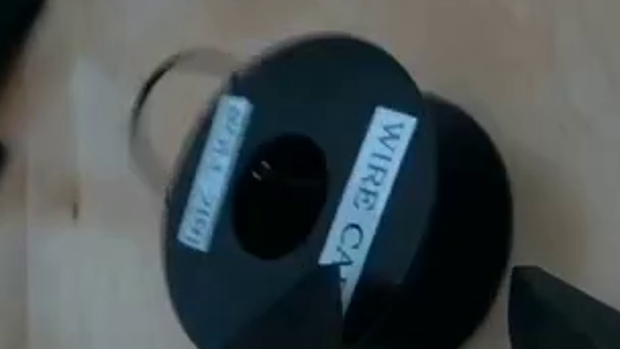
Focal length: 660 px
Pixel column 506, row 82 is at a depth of 13.9 cm.
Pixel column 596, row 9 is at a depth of 12.9 cm.
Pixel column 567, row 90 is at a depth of 12.8 cm.
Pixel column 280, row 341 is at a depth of 7.6 cm.
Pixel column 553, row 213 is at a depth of 12.2 cm.
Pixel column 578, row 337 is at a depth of 7.6 cm.
